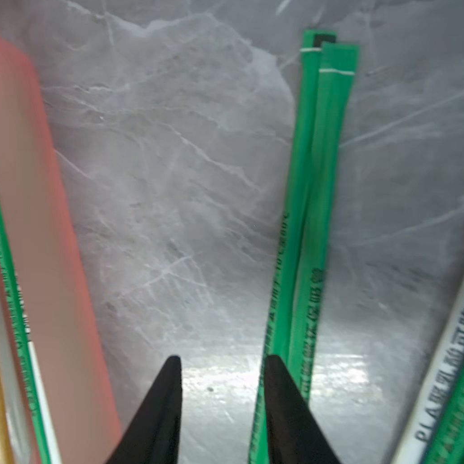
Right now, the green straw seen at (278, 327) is 2 in from the gripper tips.
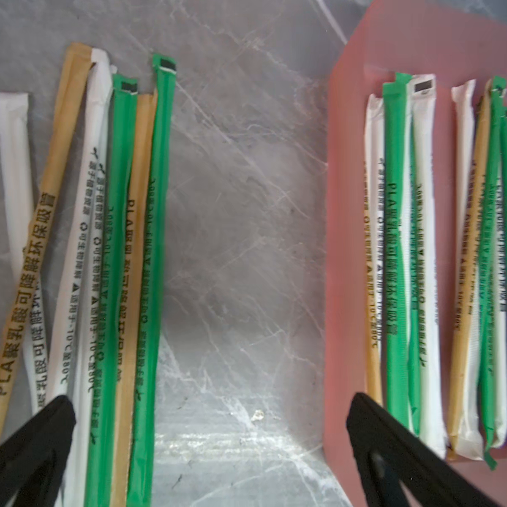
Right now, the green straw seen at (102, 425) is 3 in from the gripper tips.
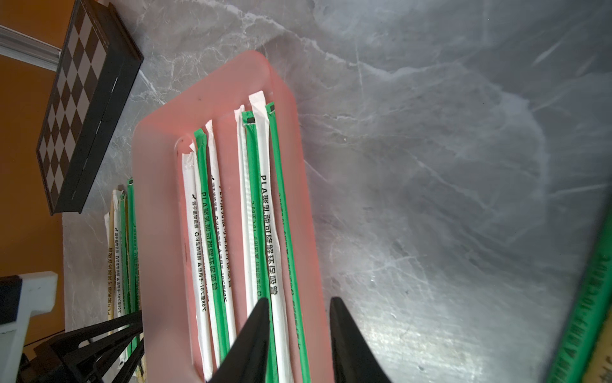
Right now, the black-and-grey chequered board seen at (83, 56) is 17 in from the gripper tips.
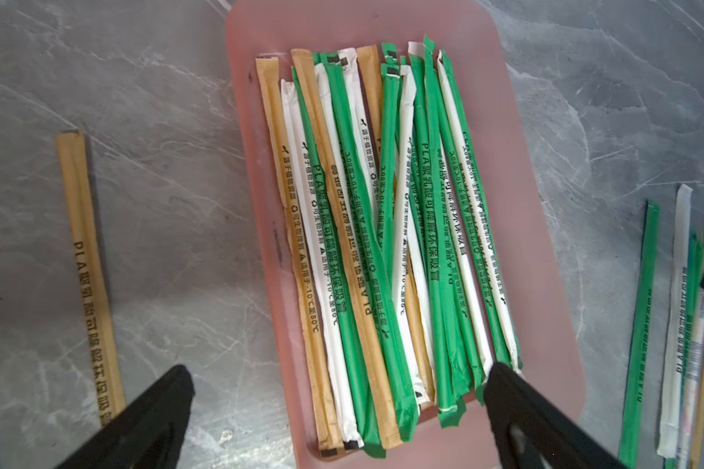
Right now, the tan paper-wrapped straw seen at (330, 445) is 5 in from the gripper tips.
